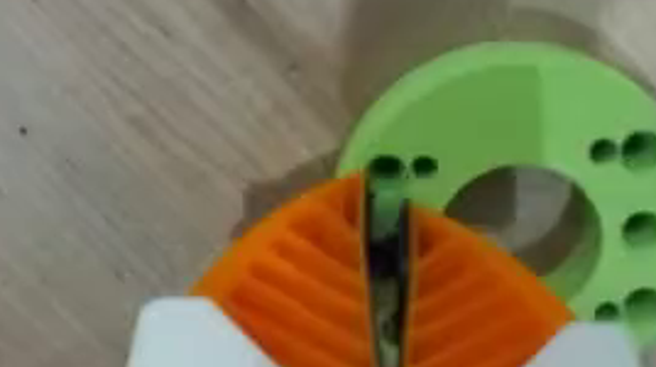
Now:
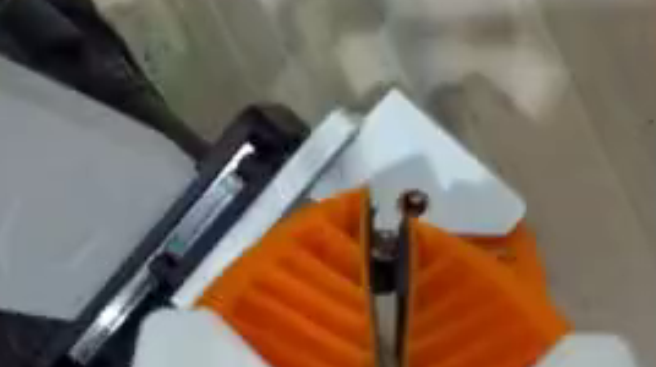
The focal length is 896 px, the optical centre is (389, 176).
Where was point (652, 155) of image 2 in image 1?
[52, 189]
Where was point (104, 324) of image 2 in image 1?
out of view
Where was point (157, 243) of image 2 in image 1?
out of view
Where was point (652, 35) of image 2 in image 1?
out of view
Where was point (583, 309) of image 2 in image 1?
out of view
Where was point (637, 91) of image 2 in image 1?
out of view
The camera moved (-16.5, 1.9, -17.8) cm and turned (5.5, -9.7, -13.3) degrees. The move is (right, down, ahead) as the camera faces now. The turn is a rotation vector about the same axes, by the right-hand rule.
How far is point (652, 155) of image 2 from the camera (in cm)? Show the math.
Same point in image 1: (52, 189)
Lens distortion: small
With the camera's turn undone = (52, 189) rotated by (-5.5, 9.7, 13.3) degrees = (211, 215)
Shift in x = 211 − 652 = -441 px
Pixels from centre = 211 − 389 = -178 px
Depth = (focal length × move right − pixels from centre × move ahead) ÷ shift = (896 × (-16.5) − (-178) × (-17.8)) ÷ (-441) = (-14784 − 3168.4) ÷ (-441) = -17952.4 ÷ (-441) = 40.7 cm
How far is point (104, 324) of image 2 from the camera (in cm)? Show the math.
Same point in image 1: out of view, so can't triangulate
Depth by eye ≈ 24.3 cm
